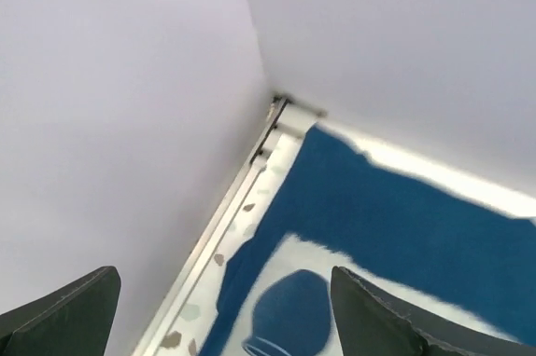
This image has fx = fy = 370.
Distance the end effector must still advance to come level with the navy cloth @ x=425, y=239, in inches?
Around 3.6 inches forward.
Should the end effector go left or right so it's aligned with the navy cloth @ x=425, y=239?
I'd say right.
